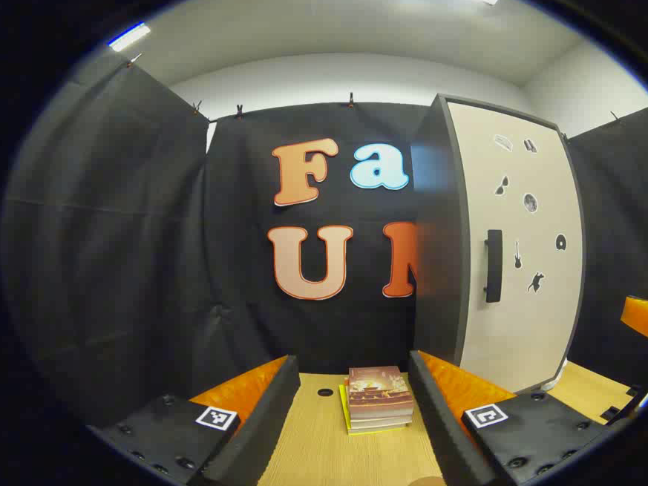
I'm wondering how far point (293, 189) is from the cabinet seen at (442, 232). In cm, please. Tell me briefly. Roughly 67.2 cm.
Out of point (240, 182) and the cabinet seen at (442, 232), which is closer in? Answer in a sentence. The cabinet seen at (442, 232) is nearer the lens.
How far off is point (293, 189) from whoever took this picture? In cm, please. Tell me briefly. Looks like 99.0 cm.
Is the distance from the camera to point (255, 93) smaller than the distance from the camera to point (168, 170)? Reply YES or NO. NO
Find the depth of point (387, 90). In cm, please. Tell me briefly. Maybe 104.3 cm.
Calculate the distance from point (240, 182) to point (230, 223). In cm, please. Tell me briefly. 22.0 cm or so.
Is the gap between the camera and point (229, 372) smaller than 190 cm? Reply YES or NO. YES
